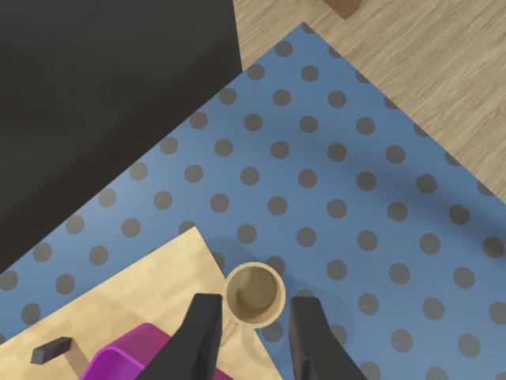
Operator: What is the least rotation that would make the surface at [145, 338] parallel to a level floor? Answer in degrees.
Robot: 90°
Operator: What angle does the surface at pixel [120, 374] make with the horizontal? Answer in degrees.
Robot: 0°
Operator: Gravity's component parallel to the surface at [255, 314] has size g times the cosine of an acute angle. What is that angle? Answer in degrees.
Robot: 7°
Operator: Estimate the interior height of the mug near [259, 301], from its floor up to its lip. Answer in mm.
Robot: 53 mm
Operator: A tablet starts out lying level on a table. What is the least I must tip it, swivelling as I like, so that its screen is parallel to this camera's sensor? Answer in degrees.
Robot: 11°
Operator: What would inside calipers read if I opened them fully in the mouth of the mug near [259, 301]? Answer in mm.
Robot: 64 mm
